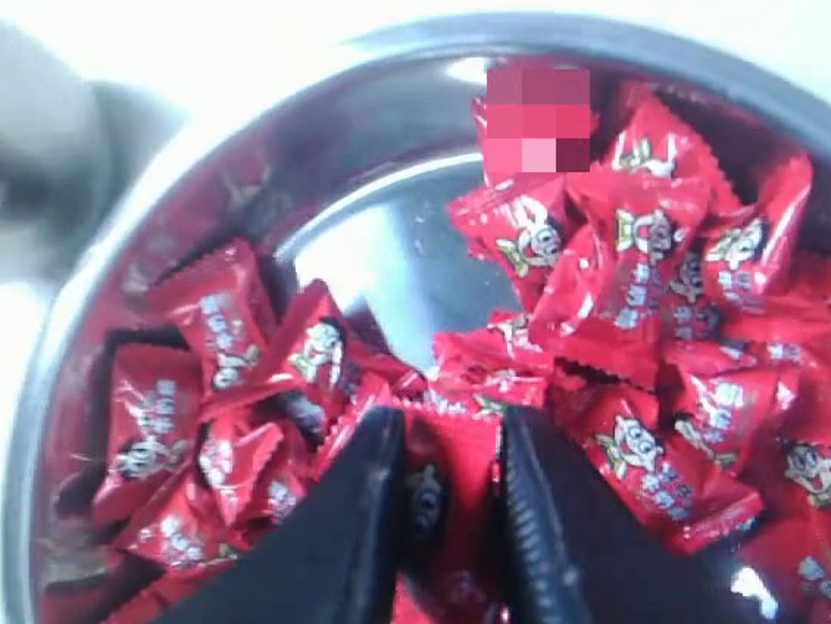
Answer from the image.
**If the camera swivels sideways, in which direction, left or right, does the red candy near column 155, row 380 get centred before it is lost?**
left

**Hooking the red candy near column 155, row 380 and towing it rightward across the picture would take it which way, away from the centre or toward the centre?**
toward the centre

